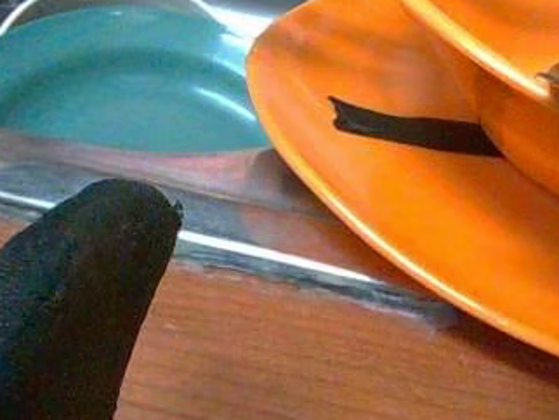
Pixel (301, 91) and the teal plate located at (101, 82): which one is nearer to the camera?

pixel (301, 91)

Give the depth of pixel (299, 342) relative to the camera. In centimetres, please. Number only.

16.8

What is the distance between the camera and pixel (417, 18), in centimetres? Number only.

14.3

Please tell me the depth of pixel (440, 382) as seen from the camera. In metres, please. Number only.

0.161

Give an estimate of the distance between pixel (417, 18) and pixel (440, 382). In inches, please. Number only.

3.2

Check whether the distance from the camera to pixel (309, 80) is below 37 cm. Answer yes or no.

yes

